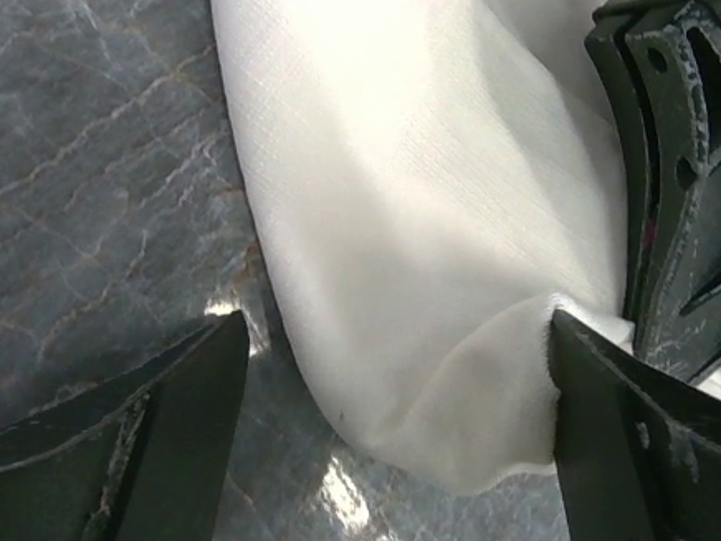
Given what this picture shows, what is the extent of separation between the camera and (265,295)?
161mm

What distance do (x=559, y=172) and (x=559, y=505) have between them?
0.344 feet

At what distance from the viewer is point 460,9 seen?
0.625 feet

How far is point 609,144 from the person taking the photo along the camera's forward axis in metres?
0.219

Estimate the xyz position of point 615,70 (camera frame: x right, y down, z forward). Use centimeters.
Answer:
(7.6, -5.9, 18.6)

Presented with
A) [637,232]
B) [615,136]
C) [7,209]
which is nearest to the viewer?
[7,209]

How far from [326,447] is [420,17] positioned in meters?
0.121

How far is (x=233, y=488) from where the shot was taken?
15.3cm

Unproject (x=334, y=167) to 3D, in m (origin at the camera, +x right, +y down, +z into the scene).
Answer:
(-0.006, -0.026, 0.164)

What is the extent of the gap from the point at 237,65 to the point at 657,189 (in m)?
0.126

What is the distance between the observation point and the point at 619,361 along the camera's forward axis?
0.109m

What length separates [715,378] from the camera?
215 mm

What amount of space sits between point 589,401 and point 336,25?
0.113 m

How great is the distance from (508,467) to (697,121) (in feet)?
0.330

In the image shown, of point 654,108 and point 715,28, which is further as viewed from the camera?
point 654,108

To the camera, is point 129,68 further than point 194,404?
Yes

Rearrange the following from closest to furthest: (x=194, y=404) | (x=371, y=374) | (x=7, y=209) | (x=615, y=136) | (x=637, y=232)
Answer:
1. (x=194, y=404)
2. (x=7, y=209)
3. (x=371, y=374)
4. (x=637, y=232)
5. (x=615, y=136)

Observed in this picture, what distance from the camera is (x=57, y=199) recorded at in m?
0.140

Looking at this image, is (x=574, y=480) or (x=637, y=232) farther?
(x=637, y=232)

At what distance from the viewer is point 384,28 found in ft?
0.579

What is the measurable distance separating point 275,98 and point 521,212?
84mm

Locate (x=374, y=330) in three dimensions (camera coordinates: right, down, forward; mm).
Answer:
(4, 15, 164)

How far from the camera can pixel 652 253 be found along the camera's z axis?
0.619 feet
